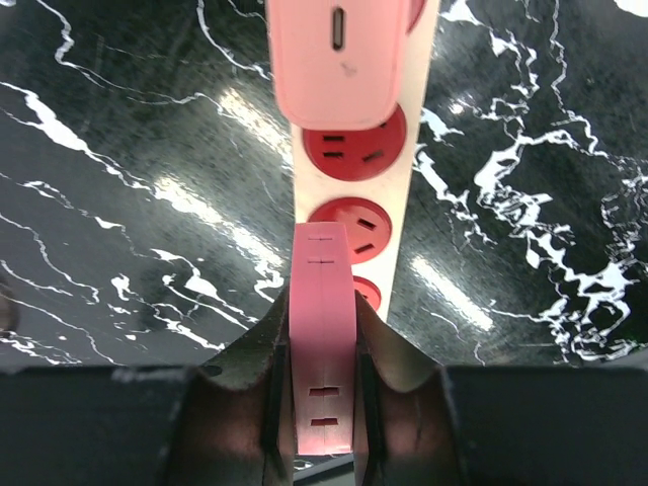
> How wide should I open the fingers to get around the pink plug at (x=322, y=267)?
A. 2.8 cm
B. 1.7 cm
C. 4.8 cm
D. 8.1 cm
B.
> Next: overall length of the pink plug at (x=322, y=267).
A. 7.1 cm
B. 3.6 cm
A.
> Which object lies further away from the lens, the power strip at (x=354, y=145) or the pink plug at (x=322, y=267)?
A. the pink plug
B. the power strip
B.
